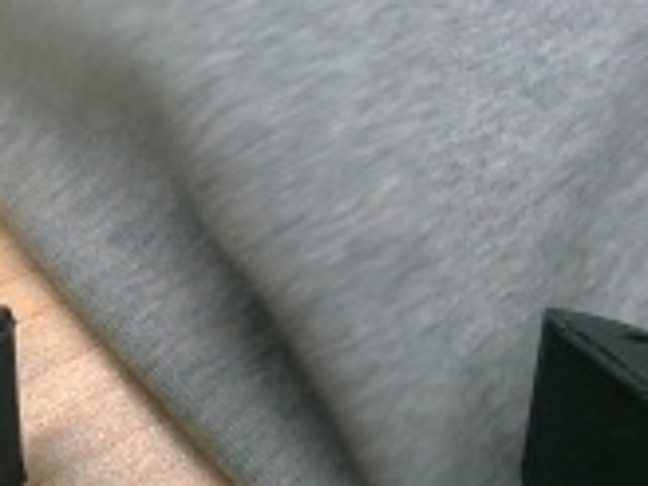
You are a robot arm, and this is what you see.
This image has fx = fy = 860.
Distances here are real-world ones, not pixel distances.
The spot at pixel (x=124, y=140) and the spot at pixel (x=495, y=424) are 59 millimetres apart.
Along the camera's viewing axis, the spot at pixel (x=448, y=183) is 110 millimetres out.
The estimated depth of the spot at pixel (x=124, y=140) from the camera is 113 millimetres.
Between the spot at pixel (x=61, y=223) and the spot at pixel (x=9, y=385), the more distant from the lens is the spot at pixel (x=61, y=223).
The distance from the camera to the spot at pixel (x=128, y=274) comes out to 102 millimetres.
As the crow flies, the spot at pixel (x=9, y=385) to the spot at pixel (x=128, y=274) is 23 millimetres.
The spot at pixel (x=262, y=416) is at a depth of 94 millimetres.
